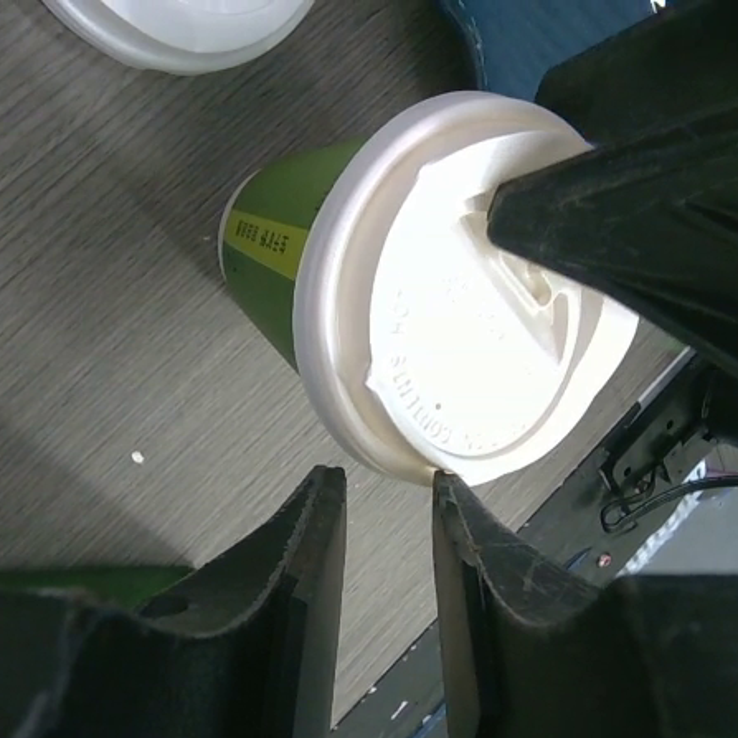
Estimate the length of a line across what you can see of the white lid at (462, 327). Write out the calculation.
True size ≈ 8.3 cm
Opposite edges: (403, 114), (504, 473)
Size in the image = √((504 − 403)² + (473 − 114)²) = 373 px
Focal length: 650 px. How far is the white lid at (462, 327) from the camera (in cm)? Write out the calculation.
Depth = focal length × true size / size in the image = 650 × 8.3 / 373 = 14.5 cm
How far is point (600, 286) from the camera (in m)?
0.13
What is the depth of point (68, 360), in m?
0.21
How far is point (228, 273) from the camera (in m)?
0.21
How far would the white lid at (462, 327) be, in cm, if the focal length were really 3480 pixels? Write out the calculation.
Depth = focal length × true size / size in the image = 3480 × 8.3 / 373 = 77.4 cm
